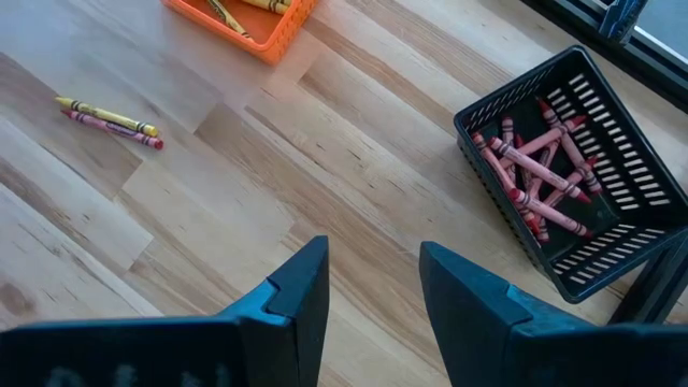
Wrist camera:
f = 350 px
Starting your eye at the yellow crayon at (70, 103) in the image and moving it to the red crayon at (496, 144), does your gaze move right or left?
right
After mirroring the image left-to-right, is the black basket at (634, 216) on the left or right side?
left
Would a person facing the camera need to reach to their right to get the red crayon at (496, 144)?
no
